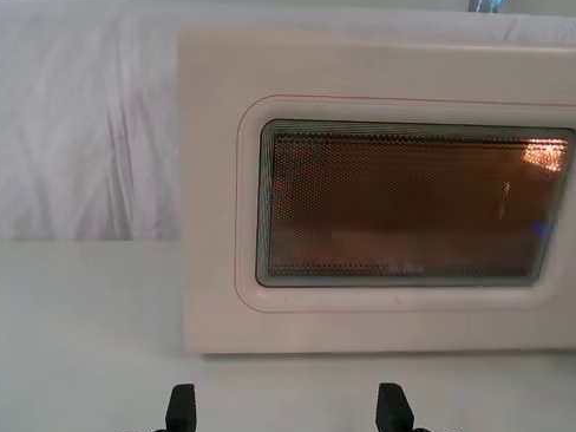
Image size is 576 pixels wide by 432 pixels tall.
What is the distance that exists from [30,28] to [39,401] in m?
0.465

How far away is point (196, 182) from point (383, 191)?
0.433 ft

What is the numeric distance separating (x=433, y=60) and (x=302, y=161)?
4.09 inches

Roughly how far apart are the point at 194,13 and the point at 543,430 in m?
0.579

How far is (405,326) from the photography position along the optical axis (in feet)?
1.238

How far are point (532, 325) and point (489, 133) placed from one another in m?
0.175

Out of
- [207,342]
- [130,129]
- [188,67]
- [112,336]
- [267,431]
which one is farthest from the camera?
[130,129]

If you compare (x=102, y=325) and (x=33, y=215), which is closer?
(x=102, y=325)

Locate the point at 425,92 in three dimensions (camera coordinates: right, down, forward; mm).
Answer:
(89, -80, 314)

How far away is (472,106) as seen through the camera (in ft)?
1.061

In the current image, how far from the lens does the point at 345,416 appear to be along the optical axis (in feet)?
1.080

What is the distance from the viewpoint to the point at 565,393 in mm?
366

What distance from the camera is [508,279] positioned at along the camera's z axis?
15.20 inches

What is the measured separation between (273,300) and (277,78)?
0.159m

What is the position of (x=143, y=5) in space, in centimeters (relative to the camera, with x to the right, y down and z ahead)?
(-18.5, -26.9, 59.8)

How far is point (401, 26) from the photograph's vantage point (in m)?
0.651

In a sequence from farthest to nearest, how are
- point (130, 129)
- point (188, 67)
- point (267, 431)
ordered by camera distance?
1. point (130, 129)
2. point (267, 431)
3. point (188, 67)

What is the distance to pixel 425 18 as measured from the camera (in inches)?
25.95

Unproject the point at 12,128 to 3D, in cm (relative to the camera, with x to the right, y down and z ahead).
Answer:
(-36.3, -11.6, 59.7)

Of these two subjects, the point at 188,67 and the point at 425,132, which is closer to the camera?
the point at 188,67

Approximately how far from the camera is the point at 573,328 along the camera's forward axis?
1.337ft

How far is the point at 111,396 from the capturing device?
0.336 metres

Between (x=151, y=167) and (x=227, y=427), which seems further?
(x=151, y=167)
